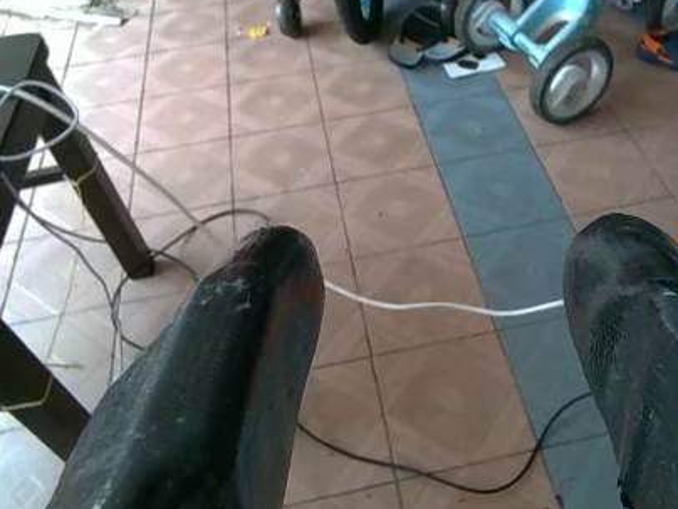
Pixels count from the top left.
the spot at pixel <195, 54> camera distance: 145.7 centimeters
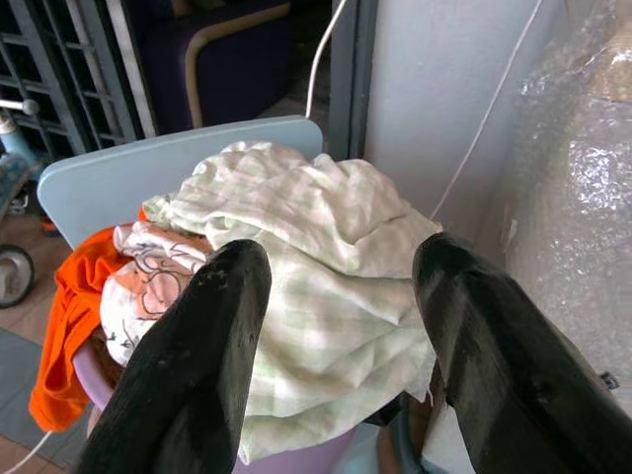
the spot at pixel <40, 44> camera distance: 102.0 centimeters
